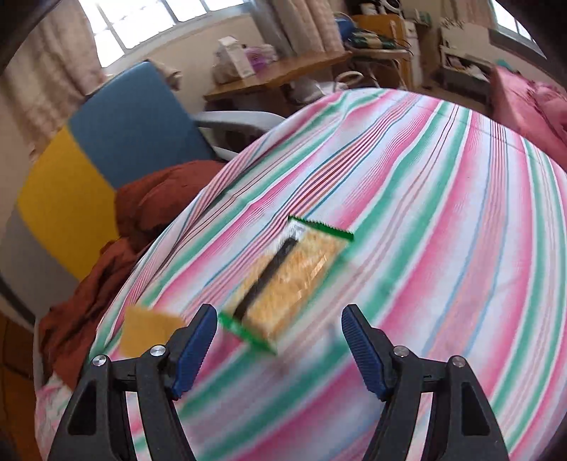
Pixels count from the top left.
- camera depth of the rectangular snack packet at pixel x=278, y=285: 15.7 cm
